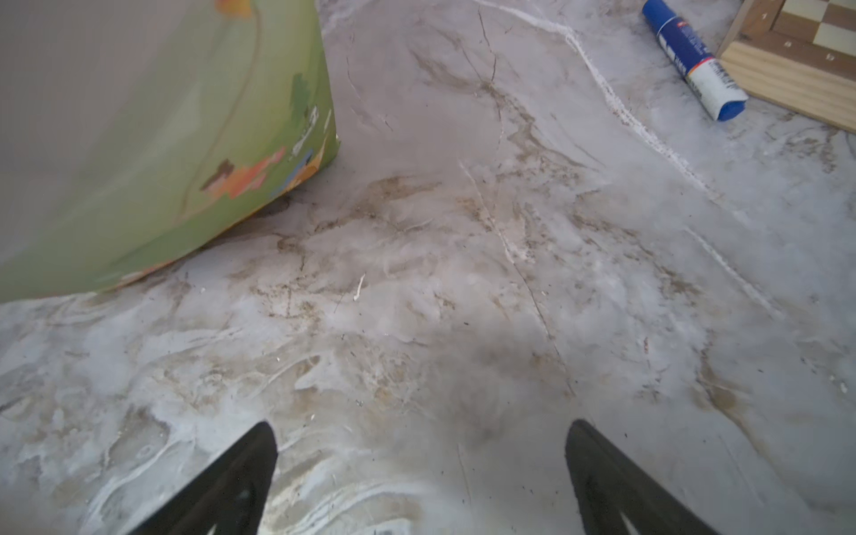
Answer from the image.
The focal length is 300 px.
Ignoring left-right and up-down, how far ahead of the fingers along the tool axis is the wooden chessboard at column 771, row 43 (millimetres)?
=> 200 mm.
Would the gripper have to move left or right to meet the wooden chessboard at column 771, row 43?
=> Right.
